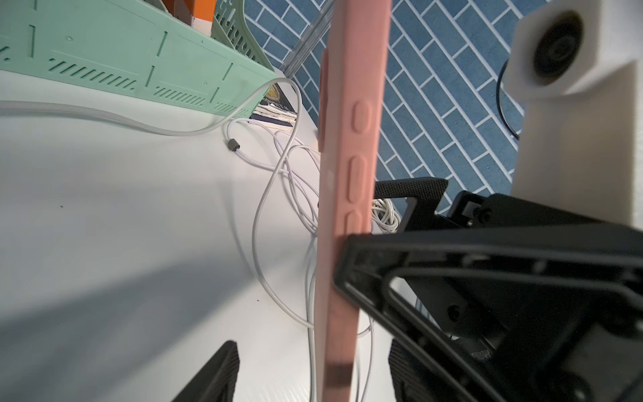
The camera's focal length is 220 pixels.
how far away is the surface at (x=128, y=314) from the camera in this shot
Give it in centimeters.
around 14.6 centimetres
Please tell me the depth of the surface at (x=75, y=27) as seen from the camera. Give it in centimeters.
around 16.1 centimetres
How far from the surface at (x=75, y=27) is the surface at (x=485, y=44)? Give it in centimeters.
around 67.1 centimetres
